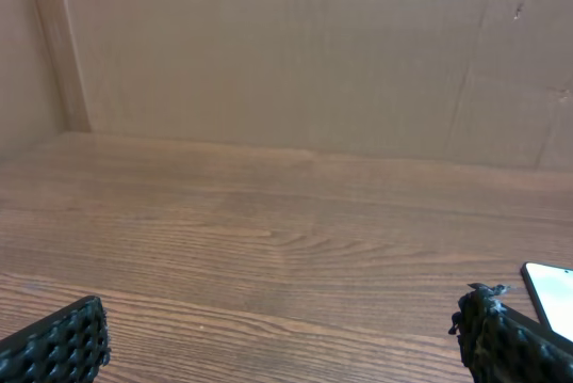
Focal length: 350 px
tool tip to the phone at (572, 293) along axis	17 centimeters
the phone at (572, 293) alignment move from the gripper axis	right 28 centimeters / down 15 centimeters
